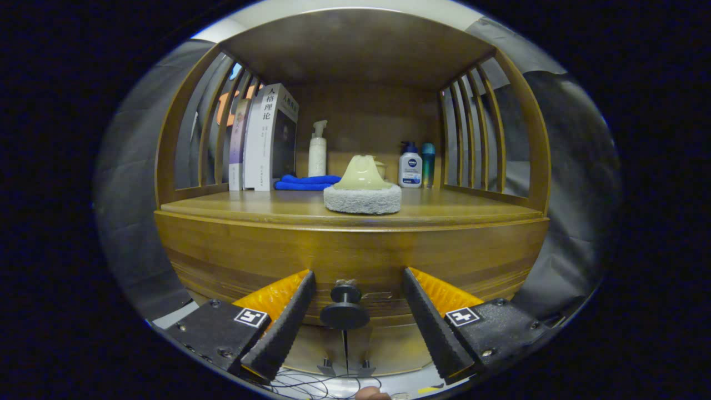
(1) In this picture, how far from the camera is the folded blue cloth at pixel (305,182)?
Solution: 0.333 m
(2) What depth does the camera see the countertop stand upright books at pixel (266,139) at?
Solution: 0.294 m
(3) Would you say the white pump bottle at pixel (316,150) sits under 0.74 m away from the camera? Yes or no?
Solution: Yes
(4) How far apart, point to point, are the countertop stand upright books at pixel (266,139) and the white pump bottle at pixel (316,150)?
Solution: 0.144 m
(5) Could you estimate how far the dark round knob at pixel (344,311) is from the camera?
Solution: 0.104 m
